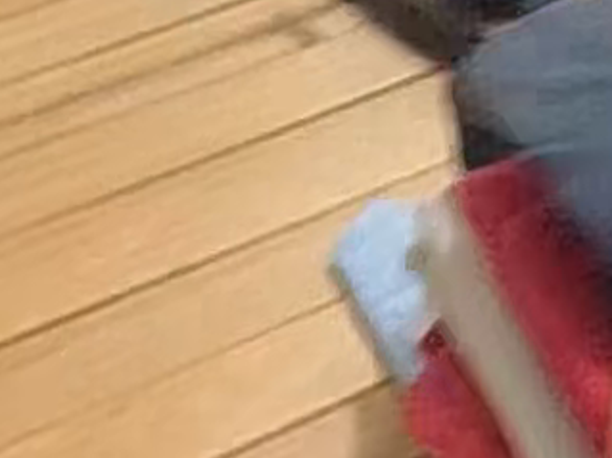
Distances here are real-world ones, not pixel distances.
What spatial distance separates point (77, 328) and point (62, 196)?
86 millimetres

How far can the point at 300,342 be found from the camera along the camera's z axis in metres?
0.618

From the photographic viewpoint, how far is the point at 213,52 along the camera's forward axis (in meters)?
0.744

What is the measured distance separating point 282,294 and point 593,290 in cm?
27.9

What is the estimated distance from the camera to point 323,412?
59.1 cm

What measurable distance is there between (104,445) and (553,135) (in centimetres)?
29.2

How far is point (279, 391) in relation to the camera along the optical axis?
603 millimetres

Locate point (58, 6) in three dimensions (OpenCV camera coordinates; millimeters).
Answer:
(-144, -129, 775)

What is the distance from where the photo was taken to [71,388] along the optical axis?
2.020 feet

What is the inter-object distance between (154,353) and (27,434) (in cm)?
6.9

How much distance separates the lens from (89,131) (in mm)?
719

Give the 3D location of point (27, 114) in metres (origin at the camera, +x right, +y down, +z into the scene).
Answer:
(-0.151, -0.062, 0.725)

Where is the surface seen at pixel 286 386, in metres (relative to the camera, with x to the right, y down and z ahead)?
(-0.009, 0.070, 0.604)

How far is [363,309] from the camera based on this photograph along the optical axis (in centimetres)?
61.0

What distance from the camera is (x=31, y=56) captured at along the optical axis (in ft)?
2.457

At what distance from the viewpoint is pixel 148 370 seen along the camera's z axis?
62.2 cm
